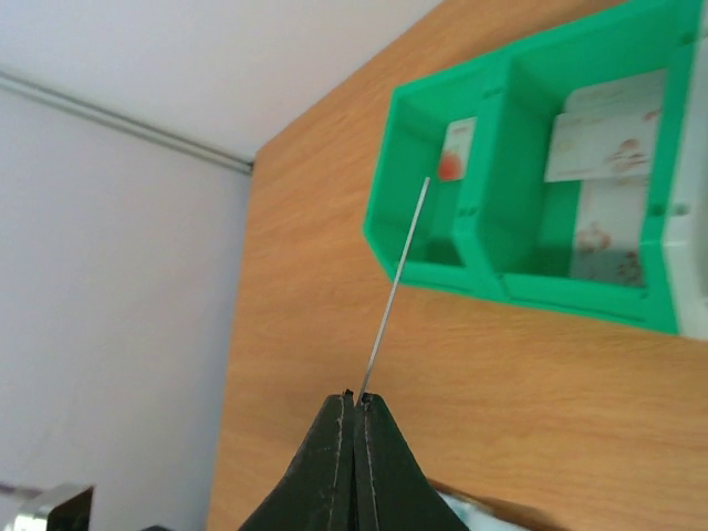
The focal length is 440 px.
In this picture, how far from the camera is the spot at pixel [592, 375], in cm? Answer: 29.0 cm.
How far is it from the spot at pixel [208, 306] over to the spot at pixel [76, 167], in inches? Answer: 13.2 in.
